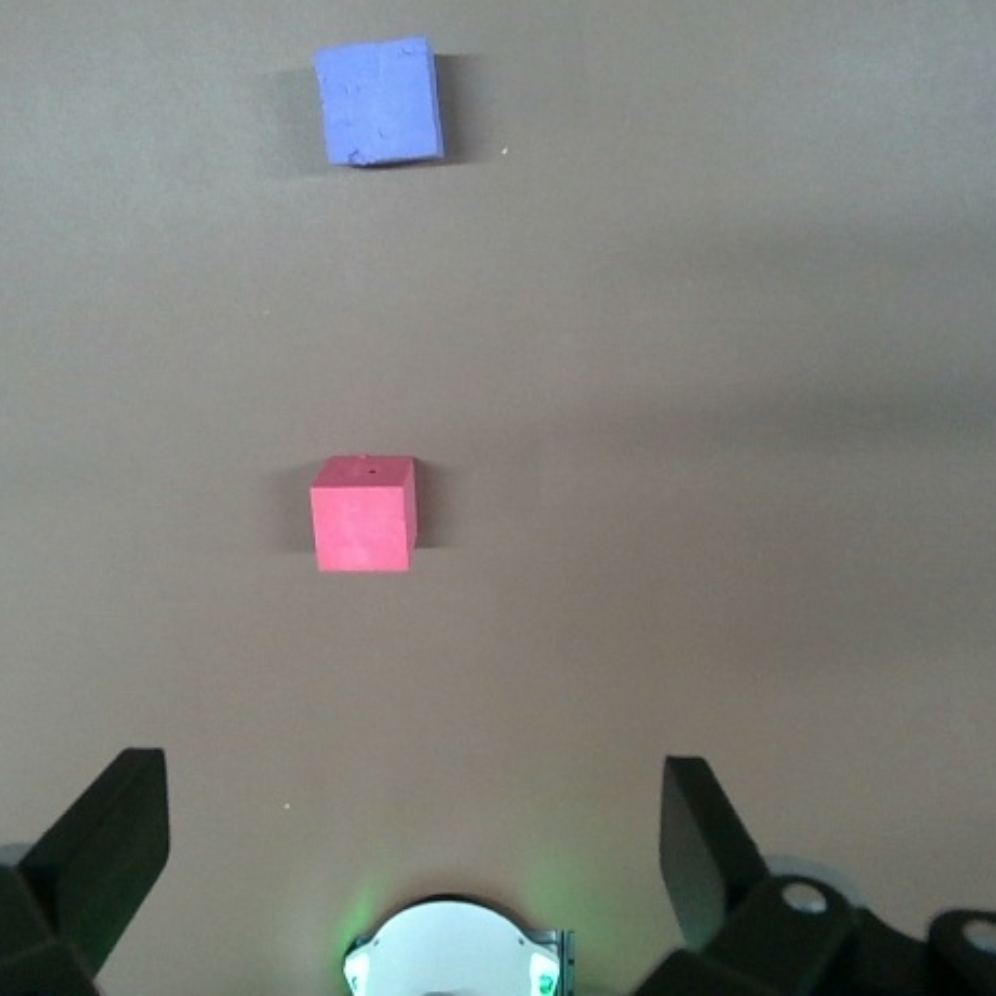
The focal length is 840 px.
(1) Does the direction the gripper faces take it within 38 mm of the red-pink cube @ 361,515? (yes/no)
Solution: no
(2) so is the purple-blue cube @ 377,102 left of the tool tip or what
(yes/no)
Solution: yes
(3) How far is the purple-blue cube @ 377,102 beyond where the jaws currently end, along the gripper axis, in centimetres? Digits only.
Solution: 31.1
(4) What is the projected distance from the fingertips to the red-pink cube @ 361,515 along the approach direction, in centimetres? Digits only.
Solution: 37.6
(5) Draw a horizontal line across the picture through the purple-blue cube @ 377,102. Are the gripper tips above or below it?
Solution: below
